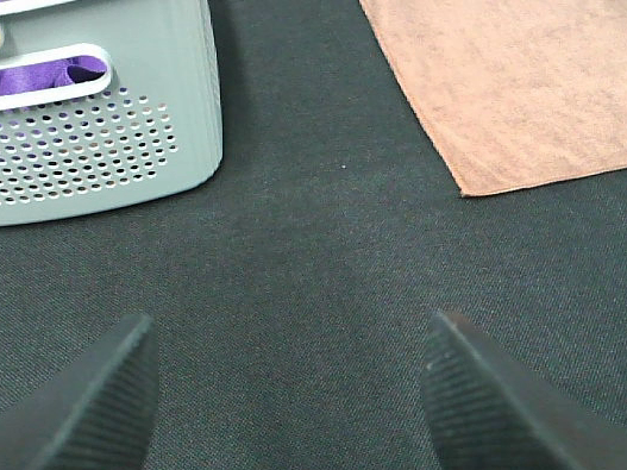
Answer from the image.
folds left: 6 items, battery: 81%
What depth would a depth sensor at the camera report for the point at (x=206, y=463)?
Depth: 350 mm.
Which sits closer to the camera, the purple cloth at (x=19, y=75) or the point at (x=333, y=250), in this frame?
The purple cloth at (x=19, y=75) is in front.
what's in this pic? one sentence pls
A wrist-camera view of a dark fabric-like surface with a grey perforated basket holding something purple on the left and a flat peach-coloured cloth on the right.
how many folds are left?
6 items
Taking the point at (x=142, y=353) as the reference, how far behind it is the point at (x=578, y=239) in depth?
About 335 mm further away.
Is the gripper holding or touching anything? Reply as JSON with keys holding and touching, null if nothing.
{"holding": null, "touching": null}
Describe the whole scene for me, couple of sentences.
A grey plastic basket with round holes sits at the upper left on a dark woven surface, with purple fabric visible inside it. A peach-orange cloth lies flat at the upper right. Two blurry dark gripper fingers show at the bottom corners, with empty surface between them.
